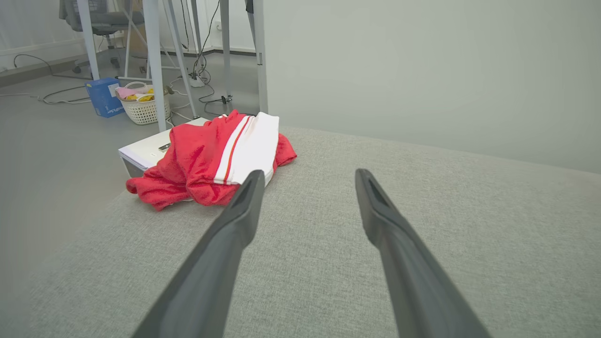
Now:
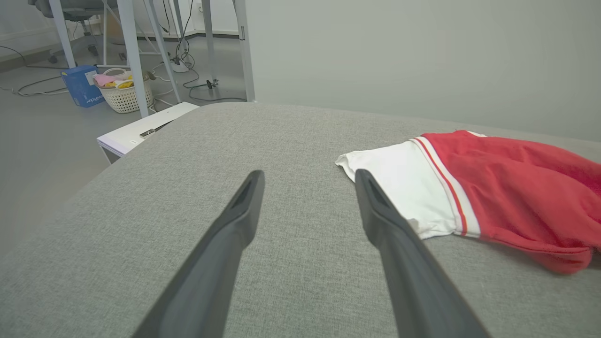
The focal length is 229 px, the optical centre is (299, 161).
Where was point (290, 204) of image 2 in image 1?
[302, 226]
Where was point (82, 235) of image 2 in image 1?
[117, 245]
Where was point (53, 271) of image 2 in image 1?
[92, 277]
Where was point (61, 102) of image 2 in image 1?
[83, 111]
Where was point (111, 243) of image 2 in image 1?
[144, 254]
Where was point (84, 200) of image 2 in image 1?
[117, 212]
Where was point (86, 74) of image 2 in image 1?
[109, 86]
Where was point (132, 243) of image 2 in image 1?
[162, 255]
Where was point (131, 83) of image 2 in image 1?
[151, 97]
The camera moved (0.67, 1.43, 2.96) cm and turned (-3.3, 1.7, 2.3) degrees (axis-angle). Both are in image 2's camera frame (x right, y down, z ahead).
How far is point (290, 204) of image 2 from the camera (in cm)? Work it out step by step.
In image 1: (302, 226)
Lens distortion: small
Corrected for the turn = (302, 226) rotated by (3.3, -1.7, -2.3) degrees = (298, 212)
Shift in x = 298 - 290 = 8 px, too small to triangulate
Estimated depth ≈ 23.2 cm
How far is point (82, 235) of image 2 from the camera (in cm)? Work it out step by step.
In image 1: (117, 245)
Lens distortion: too large to triangulate
Estimated depth ≈ 20.8 cm
